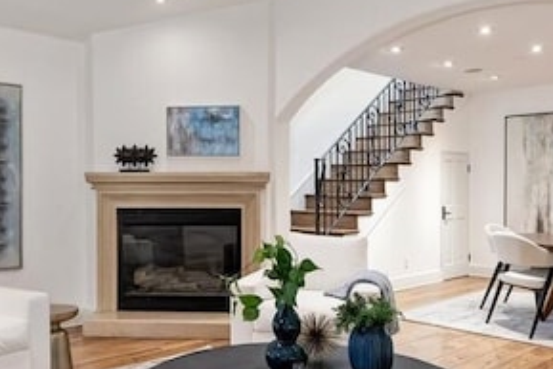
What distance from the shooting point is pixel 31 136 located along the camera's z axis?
205 inches

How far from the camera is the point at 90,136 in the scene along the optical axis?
17.9 feet

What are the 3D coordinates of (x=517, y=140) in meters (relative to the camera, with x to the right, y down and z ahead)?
(3.22, -0.59, 8.77)

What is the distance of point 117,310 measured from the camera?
5359 mm

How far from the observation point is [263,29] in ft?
17.8

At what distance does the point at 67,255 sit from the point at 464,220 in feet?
19.4

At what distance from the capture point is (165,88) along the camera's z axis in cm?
548

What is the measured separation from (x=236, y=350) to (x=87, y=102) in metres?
3.43

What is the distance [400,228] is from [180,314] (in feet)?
12.1

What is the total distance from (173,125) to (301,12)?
4.84 feet

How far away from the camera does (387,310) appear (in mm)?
2410

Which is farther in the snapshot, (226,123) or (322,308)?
(226,123)

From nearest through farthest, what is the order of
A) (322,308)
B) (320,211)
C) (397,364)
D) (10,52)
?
(397,364) → (322,308) → (10,52) → (320,211)

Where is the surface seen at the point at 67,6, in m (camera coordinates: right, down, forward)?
(-1.72, -1.46, 4.87)

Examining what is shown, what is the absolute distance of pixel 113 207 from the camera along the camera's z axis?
17.8 ft

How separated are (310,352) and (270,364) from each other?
206mm

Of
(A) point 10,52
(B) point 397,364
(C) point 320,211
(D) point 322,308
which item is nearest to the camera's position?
(B) point 397,364

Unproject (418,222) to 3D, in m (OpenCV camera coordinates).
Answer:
(1.82, 0.51, 8.31)

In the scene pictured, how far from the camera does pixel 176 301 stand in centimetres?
540

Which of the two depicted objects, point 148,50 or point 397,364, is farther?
point 148,50

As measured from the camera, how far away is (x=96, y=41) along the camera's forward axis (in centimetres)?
549

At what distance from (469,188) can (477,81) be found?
170 centimetres

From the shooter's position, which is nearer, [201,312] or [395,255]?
[201,312]
